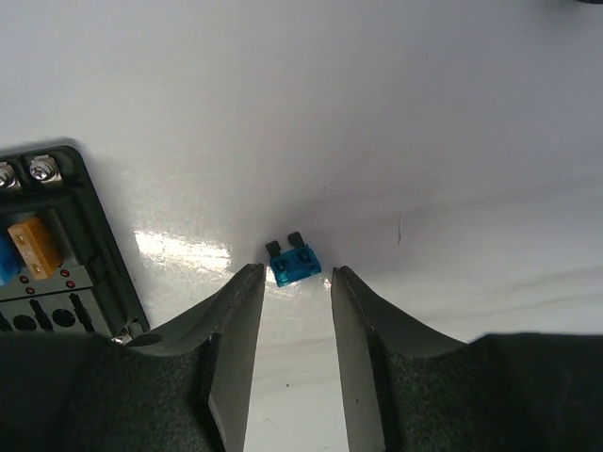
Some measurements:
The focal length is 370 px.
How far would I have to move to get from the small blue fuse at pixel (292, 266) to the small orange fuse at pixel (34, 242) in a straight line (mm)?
It's about 89 millimetres.
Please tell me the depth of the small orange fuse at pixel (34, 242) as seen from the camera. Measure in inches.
Close to 4.7 inches.
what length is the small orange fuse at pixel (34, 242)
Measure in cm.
That's around 1.9 centimetres.
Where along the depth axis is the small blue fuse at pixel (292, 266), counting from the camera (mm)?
It's about 149 millimetres away.
